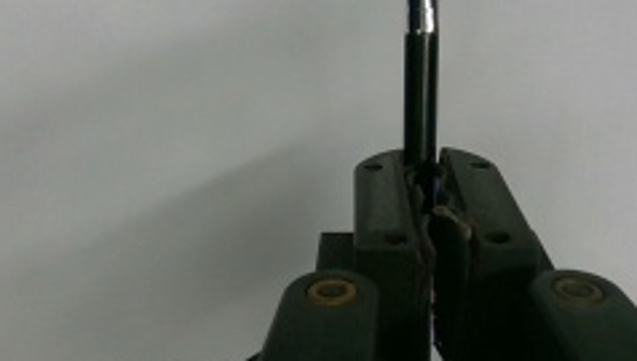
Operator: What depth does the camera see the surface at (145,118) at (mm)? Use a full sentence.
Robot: The surface at (145,118) appears at a camera distance of 168 millimeters.
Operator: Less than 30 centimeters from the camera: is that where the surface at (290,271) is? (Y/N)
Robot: Y
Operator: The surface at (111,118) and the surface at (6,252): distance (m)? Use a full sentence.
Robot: The vector from the surface at (111,118) to the surface at (6,252) has a length of 0.045 meters.
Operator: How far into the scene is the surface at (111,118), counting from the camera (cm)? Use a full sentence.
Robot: The estimated depth of the surface at (111,118) from the camera is 16.8 centimeters.
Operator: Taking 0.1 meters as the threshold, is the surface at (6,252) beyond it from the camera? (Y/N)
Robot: Y
